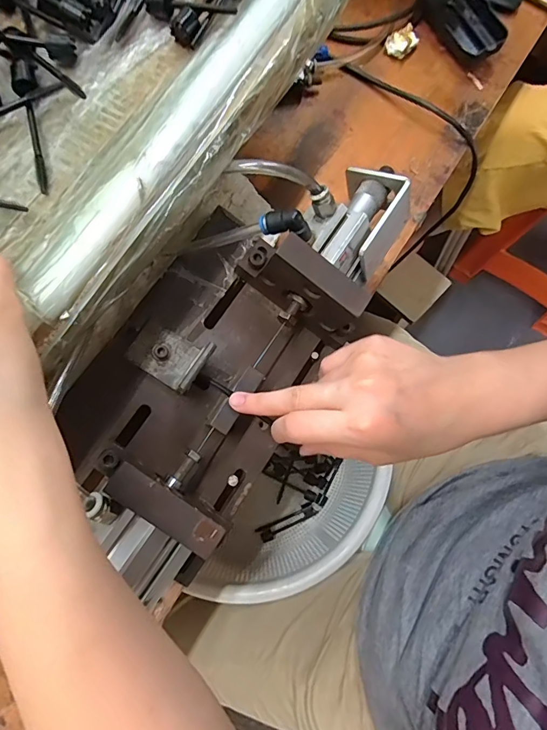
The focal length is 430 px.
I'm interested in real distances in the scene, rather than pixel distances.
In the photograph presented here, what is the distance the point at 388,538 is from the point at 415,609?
7.8 cm

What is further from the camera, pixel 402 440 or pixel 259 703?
pixel 259 703

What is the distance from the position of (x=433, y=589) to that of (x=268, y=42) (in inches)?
15.70

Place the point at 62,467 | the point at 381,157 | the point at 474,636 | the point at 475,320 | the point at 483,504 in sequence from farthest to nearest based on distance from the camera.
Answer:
1. the point at 475,320
2. the point at 381,157
3. the point at 483,504
4. the point at 474,636
5. the point at 62,467

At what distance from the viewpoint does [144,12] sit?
0.28 metres

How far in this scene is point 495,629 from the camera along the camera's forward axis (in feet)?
0.75

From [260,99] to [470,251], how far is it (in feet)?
3.25

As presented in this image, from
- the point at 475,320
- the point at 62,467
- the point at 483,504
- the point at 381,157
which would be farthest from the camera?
the point at 475,320

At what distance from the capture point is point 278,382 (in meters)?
0.33

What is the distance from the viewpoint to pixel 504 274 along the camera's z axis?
112.3cm

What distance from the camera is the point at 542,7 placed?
51.4 centimetres

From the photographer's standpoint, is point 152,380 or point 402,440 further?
point 152,380

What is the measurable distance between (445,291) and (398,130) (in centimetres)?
64.1

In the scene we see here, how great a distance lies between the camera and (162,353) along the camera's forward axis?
306 mm

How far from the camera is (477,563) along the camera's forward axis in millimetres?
301

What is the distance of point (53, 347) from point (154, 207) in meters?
0.10

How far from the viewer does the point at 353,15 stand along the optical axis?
50.3 centimetres

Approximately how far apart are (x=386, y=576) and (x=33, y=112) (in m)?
0.44

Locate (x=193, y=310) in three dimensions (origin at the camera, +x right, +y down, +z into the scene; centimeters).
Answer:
(-6.1, -4.2, 32.4)

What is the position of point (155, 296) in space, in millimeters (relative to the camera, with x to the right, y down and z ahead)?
(-89, -51, 318)

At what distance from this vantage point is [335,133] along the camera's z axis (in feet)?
1.46

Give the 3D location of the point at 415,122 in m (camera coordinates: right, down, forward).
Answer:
(0.152, -0.259, 0.455)

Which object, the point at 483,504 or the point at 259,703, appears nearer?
the point at 483,504
